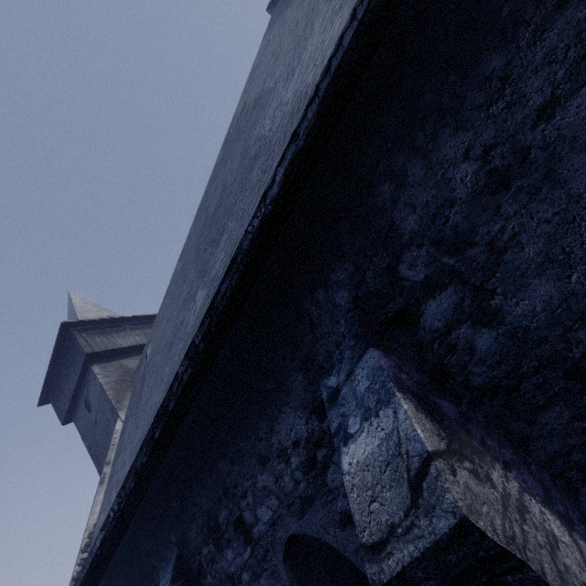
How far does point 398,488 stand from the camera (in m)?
1.52

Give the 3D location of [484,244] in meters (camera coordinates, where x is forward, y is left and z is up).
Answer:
(2.06, -1.35, 0.34)

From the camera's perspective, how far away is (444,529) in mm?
1245

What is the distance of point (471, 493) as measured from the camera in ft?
4.37

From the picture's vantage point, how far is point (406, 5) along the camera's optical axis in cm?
227

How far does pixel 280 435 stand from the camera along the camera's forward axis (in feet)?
10.1

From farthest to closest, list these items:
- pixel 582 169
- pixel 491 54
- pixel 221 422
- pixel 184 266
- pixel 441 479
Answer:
pixel 184 266 > pixel 221 422 > pixel 491 54 > pixel 582 169 > pixel 441 479

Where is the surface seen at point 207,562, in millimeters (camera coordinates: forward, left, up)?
(3812, 1114, -3509)

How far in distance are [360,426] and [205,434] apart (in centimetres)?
251

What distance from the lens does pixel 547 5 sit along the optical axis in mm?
1835

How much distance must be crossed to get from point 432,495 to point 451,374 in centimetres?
107

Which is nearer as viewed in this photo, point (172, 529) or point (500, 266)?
point (500, 266)

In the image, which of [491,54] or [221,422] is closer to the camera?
[491,54]

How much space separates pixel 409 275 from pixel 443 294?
29 centimetres

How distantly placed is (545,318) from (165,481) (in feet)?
16.1

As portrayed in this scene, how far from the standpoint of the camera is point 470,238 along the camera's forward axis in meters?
2.11

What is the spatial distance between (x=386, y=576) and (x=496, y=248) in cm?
202

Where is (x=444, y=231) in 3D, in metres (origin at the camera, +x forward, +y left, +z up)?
(2.19, -1.13, 0.46)

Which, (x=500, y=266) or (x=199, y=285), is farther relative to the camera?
(x=199, y=285)

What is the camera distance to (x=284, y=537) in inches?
123

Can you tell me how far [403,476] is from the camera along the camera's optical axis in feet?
5.01

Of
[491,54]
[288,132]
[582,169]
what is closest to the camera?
[582,169]

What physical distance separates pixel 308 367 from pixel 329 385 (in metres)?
0.37
